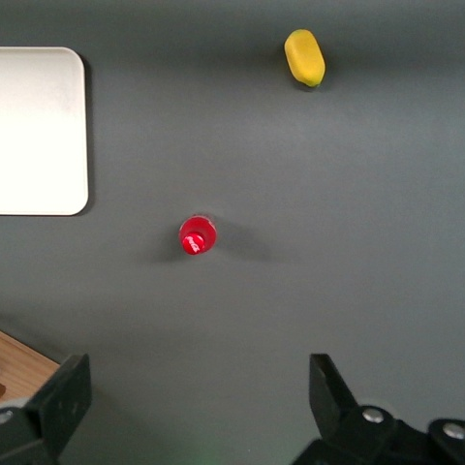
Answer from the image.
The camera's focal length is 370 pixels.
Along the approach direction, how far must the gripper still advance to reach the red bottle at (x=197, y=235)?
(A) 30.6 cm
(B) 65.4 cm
A

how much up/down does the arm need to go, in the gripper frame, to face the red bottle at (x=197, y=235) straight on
1.1 cm up.

